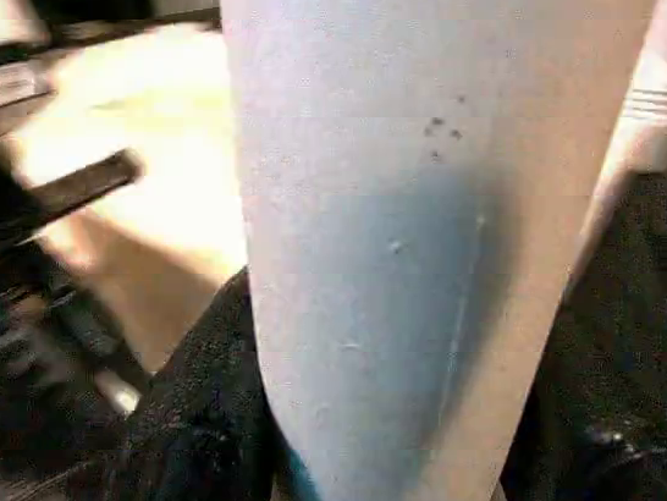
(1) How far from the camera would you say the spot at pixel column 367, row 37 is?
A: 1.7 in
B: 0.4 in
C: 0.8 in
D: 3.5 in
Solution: A
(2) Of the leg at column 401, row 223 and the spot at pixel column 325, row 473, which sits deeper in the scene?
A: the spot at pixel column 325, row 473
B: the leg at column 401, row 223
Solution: A
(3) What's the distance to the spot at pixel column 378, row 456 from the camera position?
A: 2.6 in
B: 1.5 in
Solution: A
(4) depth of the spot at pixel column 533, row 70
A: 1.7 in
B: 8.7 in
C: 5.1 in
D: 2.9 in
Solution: A
